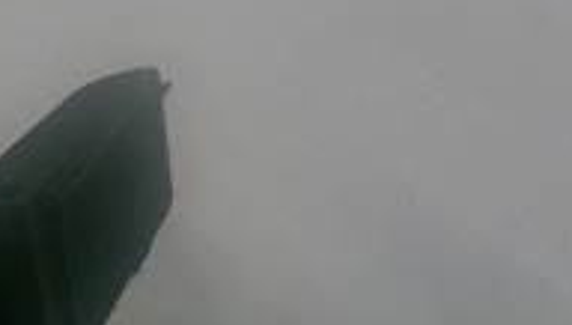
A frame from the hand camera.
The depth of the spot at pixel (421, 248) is 17.2 centimetres.
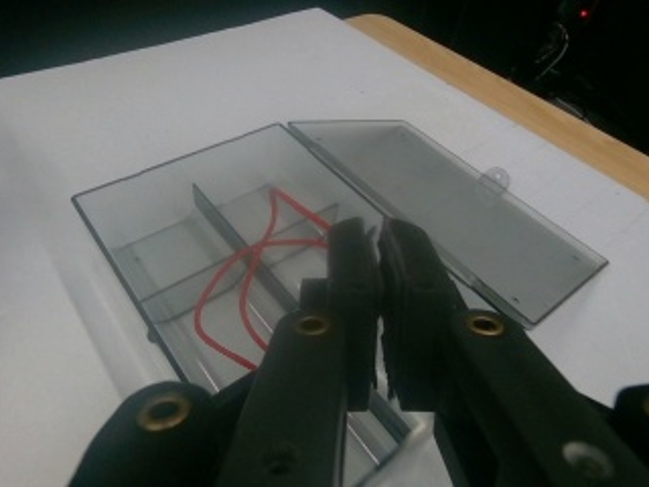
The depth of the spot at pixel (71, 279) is 23.5 centimetres.
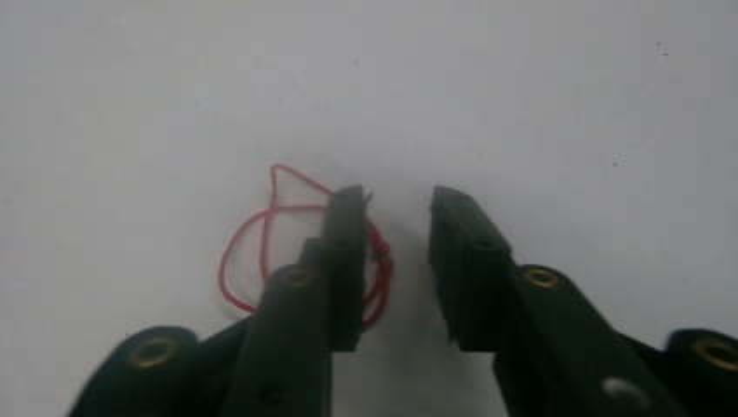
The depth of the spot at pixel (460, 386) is 10.0 centimetres.
